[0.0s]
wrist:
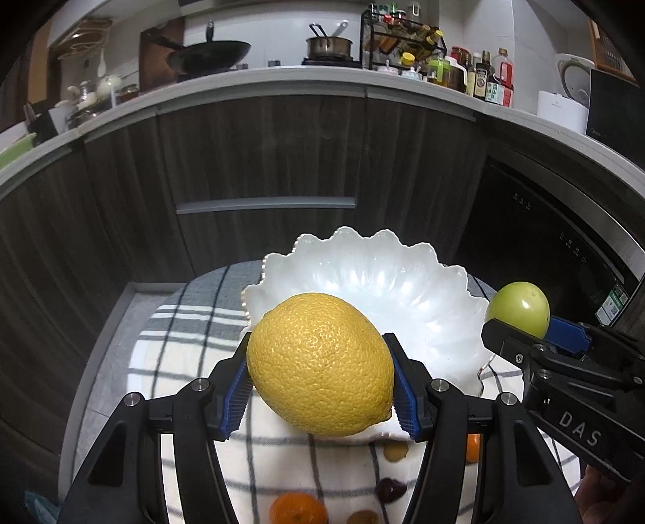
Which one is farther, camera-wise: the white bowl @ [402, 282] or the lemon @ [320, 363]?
white bowl
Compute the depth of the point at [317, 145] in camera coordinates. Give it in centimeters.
62.2
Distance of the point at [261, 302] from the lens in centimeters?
27.9
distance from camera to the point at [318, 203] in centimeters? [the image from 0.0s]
73.6
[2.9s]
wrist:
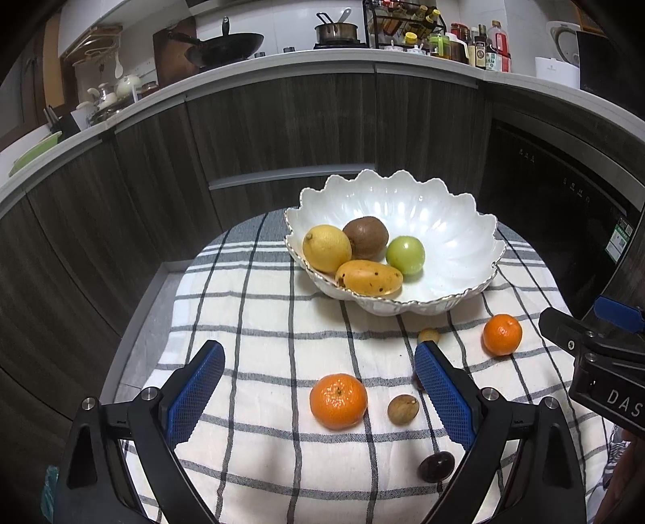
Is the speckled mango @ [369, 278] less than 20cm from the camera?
No.
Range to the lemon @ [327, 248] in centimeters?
26.4
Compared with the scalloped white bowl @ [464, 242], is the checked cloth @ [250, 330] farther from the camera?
No.
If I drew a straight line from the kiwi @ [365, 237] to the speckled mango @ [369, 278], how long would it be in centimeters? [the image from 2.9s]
6.5
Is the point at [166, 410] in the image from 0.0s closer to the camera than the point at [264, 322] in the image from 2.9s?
Yes.
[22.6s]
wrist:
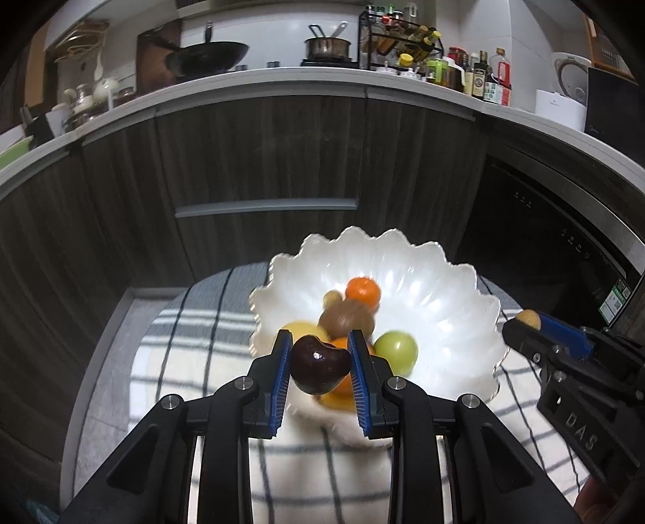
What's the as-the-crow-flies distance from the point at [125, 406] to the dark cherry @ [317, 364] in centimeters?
92.4
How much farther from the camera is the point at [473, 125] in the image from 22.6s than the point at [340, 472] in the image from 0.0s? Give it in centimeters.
38.0
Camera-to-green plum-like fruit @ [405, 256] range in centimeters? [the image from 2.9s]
27.3
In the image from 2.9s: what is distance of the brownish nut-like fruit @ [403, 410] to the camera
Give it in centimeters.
17.1
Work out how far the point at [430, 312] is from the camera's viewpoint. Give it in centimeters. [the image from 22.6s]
31.3
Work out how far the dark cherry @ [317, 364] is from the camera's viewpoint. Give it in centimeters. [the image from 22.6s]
10.1
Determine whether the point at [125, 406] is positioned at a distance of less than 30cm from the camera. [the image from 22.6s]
No.
